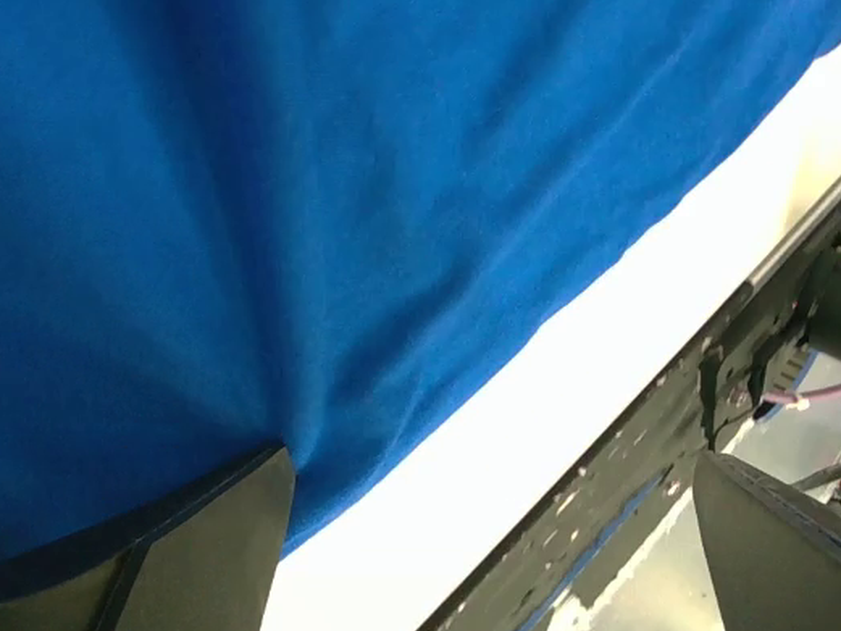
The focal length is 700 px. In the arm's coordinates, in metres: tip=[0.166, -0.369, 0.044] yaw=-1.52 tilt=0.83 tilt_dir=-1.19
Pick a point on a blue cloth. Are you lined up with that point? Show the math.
Blue cloth: at (141, 196)
Where the gripper would land if lowered vertically: (401, 401)
Offset right in the image ≈ -0.043 m
Offset up in the image ≈ 0.062 m
Image right, in the arm's axes = (cos(yaw), sin(yaw)) = (cos(-1.52), sin(-1.52)) = (0.051, -0.999)
Image up, in the arm's axes = (-sin(yaw), cos(yaw)) = (0.999, 0.051)
Move = offset right · image right + offset up · image up = -0.043 · (0.051, -0.999) + 0.062 · (0.999, 0.051) = (0.060, 0.046) m
Target = tip + move = (0.166, -0.369) + (0.060, 0.046) = (0.226, -0.323) m
Length of the move = √(0.060² + 0.046²) = 0.076 m
Lined up (within 0.02 m)? 0.076 ≥ 0.02, so no
